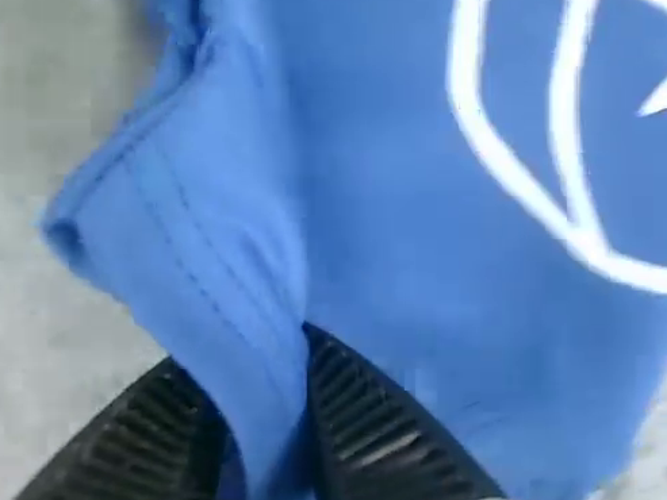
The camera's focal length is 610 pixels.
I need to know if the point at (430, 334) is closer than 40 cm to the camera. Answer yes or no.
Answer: Yes.
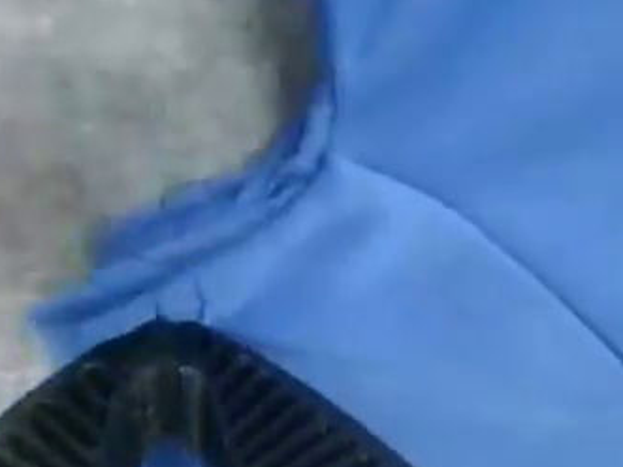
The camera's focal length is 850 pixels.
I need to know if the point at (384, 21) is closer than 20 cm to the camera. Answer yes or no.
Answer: Yes.
